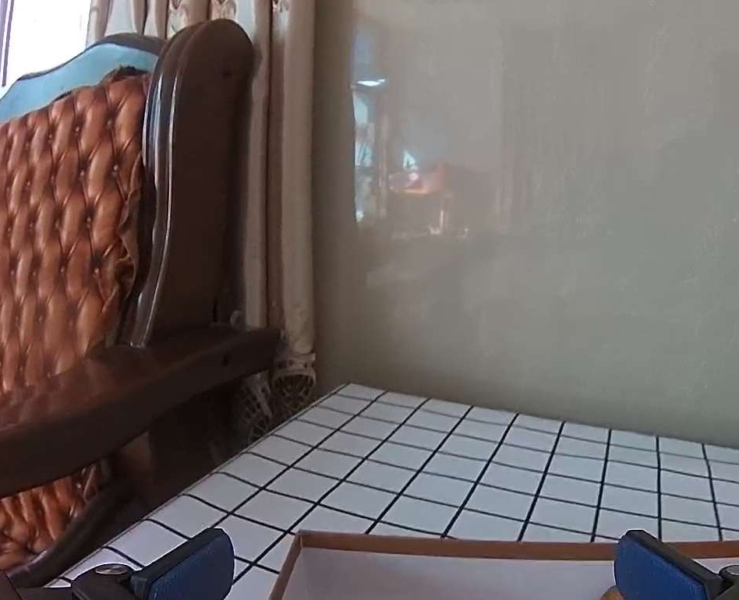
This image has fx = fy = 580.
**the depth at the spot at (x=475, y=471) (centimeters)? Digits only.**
44.1

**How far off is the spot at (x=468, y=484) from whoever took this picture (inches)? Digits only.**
16.6

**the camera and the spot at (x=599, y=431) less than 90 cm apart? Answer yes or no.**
Yes

